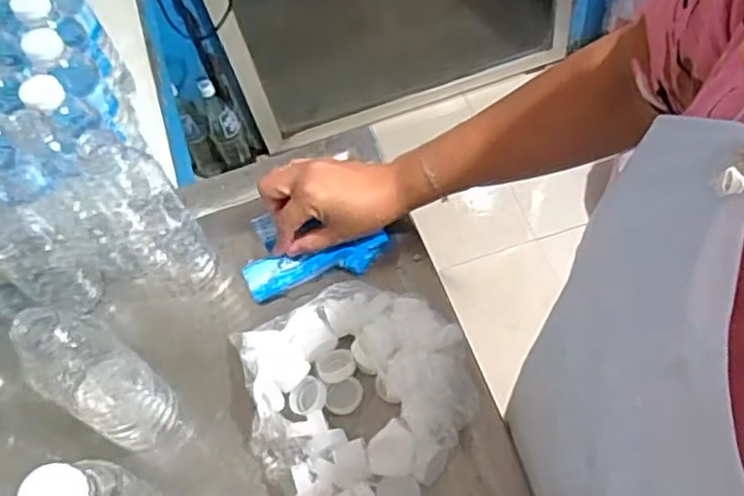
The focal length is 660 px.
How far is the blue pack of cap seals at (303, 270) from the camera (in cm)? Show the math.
Edge pixels: (251, 222), (390, 240)
Actual size: about 12.6 cm
Size in the image = sqrt((390 - 251)^2 + (240 - 222)^2) = 140 px
Distance from the camera = focal length * actual size / size in the image = 660 * 12.6 / 140 = 59.4 cm
